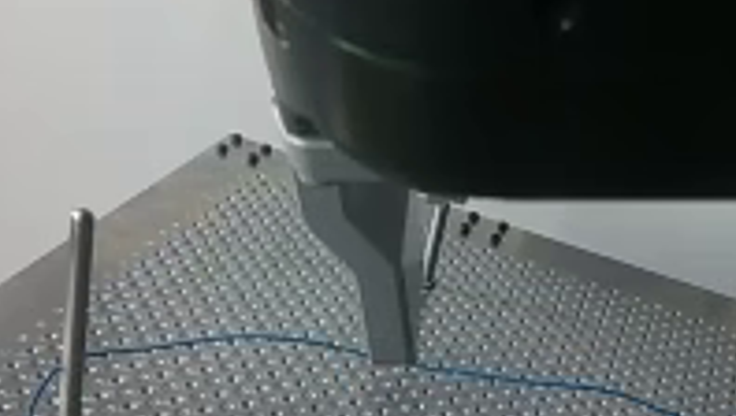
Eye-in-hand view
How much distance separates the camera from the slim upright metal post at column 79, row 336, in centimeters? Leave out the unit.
65.6
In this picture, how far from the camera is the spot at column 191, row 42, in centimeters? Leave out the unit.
163.9
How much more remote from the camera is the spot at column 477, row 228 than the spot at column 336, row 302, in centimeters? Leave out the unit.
16.0
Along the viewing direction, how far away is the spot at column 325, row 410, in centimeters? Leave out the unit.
76.0
